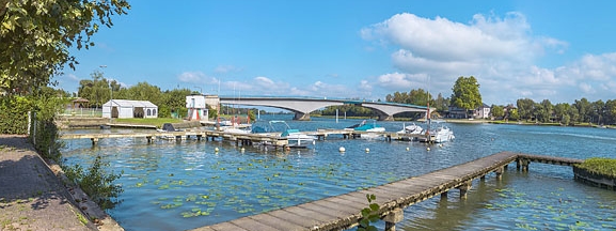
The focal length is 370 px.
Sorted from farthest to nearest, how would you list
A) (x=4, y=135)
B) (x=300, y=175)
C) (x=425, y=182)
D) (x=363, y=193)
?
(x=4, y=135) → (x=300, y=175) → (x=425, y=182) → (x=363, y=193)

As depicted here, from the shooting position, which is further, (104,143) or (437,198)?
(104,143)

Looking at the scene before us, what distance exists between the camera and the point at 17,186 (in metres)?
9.64

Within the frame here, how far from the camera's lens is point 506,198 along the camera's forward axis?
16.7 m

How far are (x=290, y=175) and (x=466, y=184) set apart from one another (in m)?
8.28

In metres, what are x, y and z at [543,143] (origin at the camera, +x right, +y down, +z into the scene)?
(32.75, 3.96, 53.29)

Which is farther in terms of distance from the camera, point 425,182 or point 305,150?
point 305,150

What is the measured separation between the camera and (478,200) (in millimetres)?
16052

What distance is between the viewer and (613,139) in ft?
229

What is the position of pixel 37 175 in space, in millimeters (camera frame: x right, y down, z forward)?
(-8313, 1859, 11204)

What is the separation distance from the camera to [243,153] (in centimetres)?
2847

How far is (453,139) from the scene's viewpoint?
5165 centimetres

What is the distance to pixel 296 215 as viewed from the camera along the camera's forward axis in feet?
30.2

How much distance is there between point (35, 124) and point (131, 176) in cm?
741

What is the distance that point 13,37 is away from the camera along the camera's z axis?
6454 mm

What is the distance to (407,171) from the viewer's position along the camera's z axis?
22.7 meters

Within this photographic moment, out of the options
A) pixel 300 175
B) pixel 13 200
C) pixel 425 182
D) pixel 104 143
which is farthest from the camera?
pixel 104 143

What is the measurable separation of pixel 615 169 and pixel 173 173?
22.0m

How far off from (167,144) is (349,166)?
58.4 feet

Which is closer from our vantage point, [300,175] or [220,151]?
[300,175]

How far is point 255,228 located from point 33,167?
9.36 m

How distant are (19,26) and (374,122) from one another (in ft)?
164

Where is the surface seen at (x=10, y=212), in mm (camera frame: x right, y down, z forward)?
(-6076, 1972, 7405)
